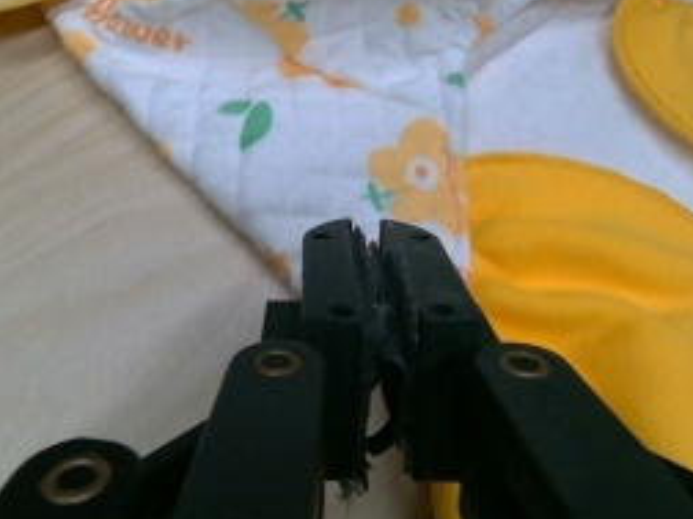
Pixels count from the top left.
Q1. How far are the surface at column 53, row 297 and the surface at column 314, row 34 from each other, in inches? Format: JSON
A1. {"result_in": 3.7}

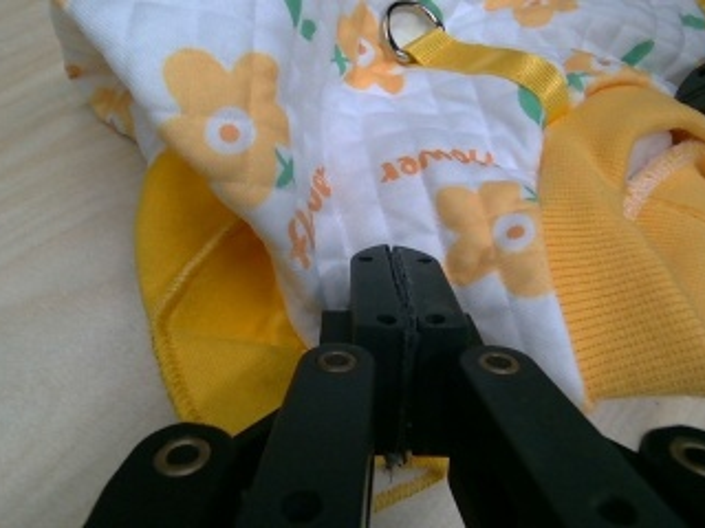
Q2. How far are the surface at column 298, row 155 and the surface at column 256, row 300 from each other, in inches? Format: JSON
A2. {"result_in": 1.2}

